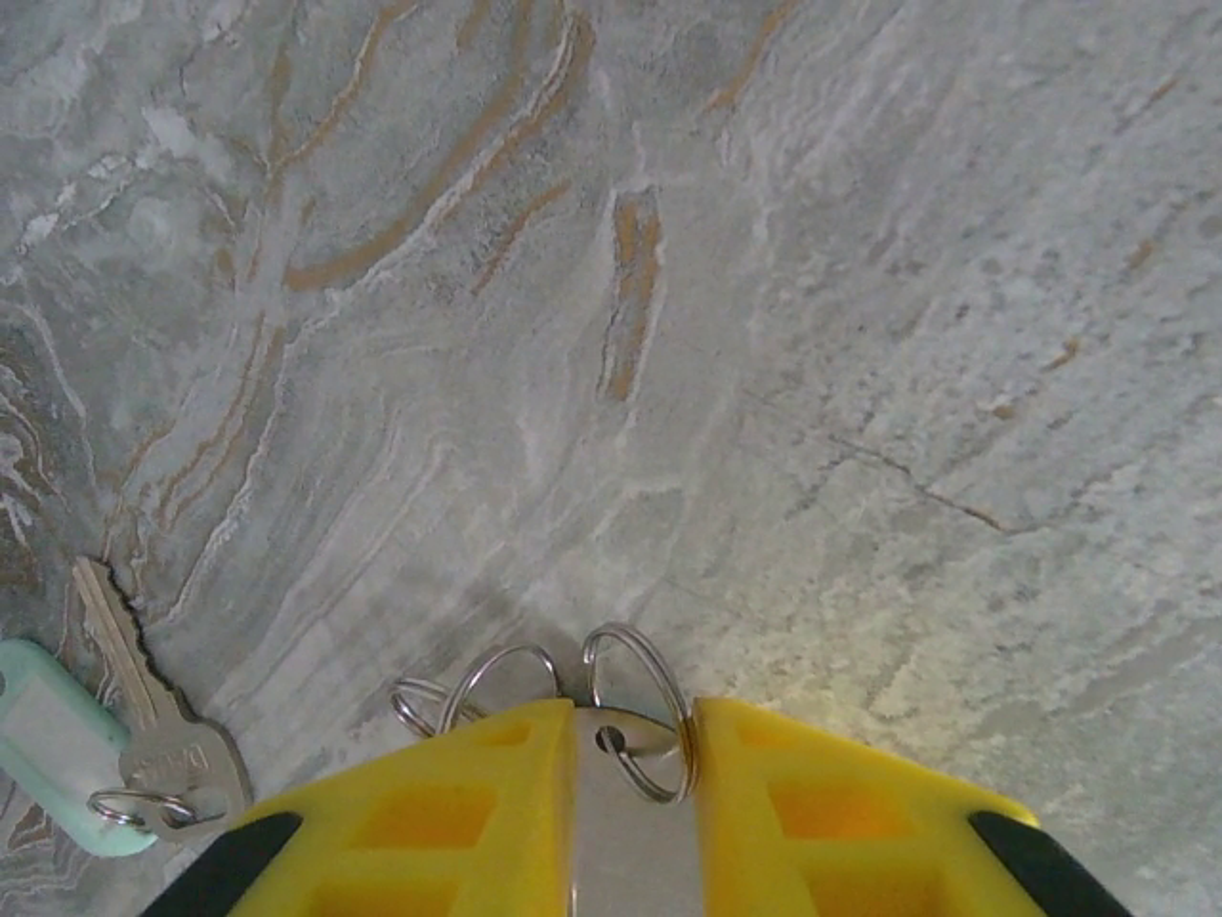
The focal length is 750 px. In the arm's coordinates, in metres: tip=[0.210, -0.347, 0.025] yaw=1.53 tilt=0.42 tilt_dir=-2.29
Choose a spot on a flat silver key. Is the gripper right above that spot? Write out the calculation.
Flat silver key: pixel (631, 831)
Where the gripper would land: (648, 714)
Gap right in the image ≈ -0.003 m
Gap up in the image ≈ -0.019 m
Image right, in the arm's axes = (cos(yaw), sin(yaw)) = (cos(1.53), sin(1.53)) = (0.041, 0.999)
Image up, in the arm's axes = (-sin(yaw), cos(yaw)) = (-0.999, 0.041)
Move = gap right × image right + gap up × image up = -0.003 × (0.041, 0.999) + (-0.019) × (-0.999, 0.041) = (0.019, -0.004) m
Target = tip + move = (0.210, -0.347) + (0.019, -0.004) = (0.229, -0.351) m
Distance to move = √(0.019² + (-0.004)²) = 0.019 m
Lined up (within 0.02 m)? 0.019 < 0.02, so yes
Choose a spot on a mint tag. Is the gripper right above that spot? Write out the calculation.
Mint tag: pixel (48, 736)
Where the gripper would land: (648, 714)
Gap right in the image ≈ -0.116 m
Gap up in the image ≈ -0.024 m
Image right, in the arm's axes = (cos(yaw), sin(yaw)) = (cos(1.53), sin(1.53)) = (0.041, 0.999)
Image up, in the arm's axes = (-sin(yaw), cos(yaw)) = (-0.999, 0.041)
Move = gap right × image right + gap up × image up = -0.116 × (0.041, 0.999) + (-0.024) × (-0.999, 0.041) = (0.019, -0.117) m
Target = tip + move = (0.210, -0.347) + (0.019, -0.117) = (0.229, -0.464) m
Distance to move = √(0.019² + (-0.117)²) = 0.119 m
Lined up (within 0.02 m)? 0.119 ≥ 0.02, so no
